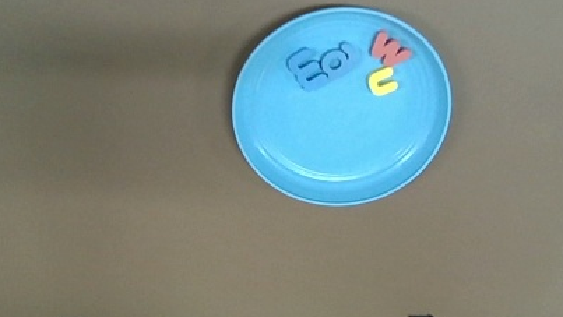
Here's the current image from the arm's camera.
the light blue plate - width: 197 mm
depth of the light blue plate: 523 mm
